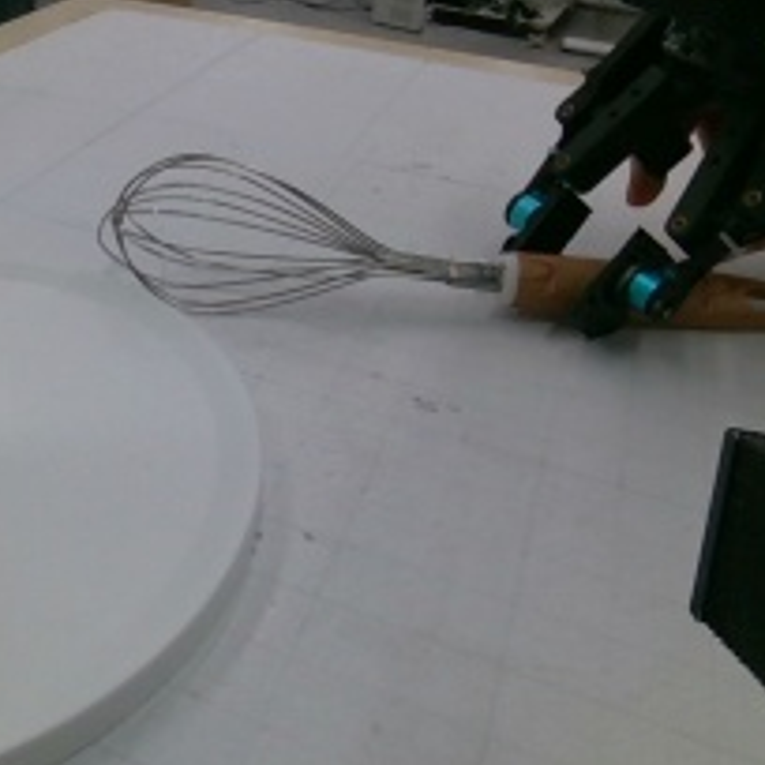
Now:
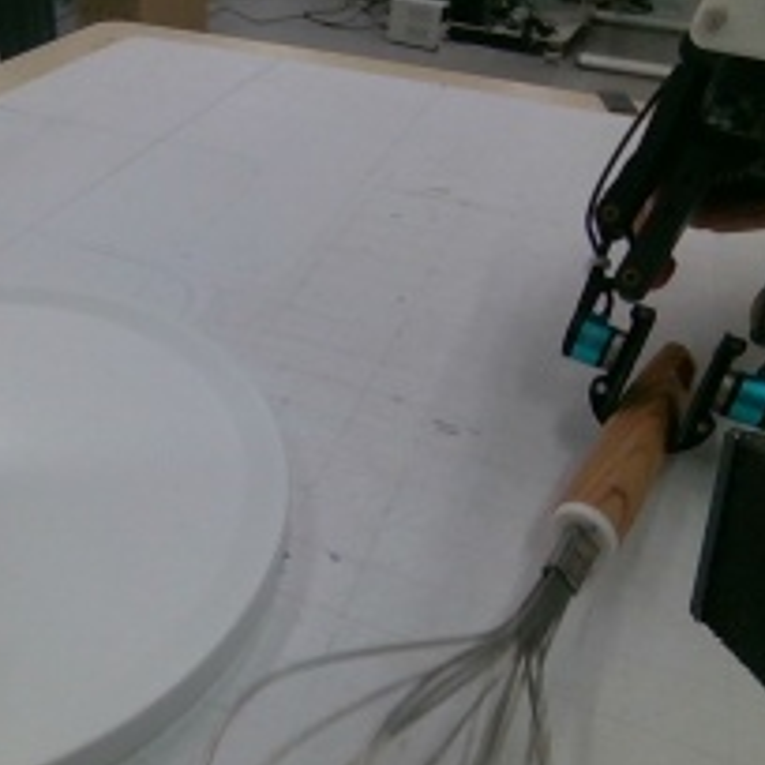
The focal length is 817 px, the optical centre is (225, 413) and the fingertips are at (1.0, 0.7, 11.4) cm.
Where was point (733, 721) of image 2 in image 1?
[716, 703]
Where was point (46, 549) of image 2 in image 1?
[11, 530]
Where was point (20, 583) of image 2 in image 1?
out of view
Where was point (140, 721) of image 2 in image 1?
[104, 707]
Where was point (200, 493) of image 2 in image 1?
[170, 471]
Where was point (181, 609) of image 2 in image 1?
[149, 591]
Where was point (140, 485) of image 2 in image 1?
[108, 464]
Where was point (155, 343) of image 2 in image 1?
[126, 317]
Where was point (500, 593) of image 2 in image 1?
[479, 574]
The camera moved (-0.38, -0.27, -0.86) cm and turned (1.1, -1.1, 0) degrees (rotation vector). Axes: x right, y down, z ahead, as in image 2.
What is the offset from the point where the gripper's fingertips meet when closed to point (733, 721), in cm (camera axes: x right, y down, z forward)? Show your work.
In image 1: (716, 703)
Lens distortion: small
Without the rotation = (716, 703) rotated by (-1.1, 1.1, 0) degrees = (741, 724)
Shift in x = 741 − 733 = 8 px, too small to triangulate
Depth ≈ 19.7 cm
Right of the camera ≈ 12.4 cm
Down from the camera ≈ 7.5 cm
From the fingertips = (right, down, depth) − fingertips = (12.4, 7.5, 19.7) − (1.0, 0.7, 11.4) = (11.4, 6.8, 8.3) cm
Would the fingertips close on that exact spot? no
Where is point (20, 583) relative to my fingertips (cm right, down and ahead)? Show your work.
In image 1: out of view, so can't triangulate
Depth ≈ 20.9 cm
Right of the camera = (x − centre x) × depth / focal length = (20 − 225) × 20.9 / 817 = -5.2 cm
Down from the camera = (y − centre y) × depth / focal length = (583 − 413) × 20.9 / 817 = 4.3 cm
From the fingertips = (right, down, depth) − fingertips = (-5.2, 4.3, 20.9) − (1.0, 0.7, 11.4) = (-6.2, 3.6, 9.5) cm
Would the fingertips close on that exact spot? no
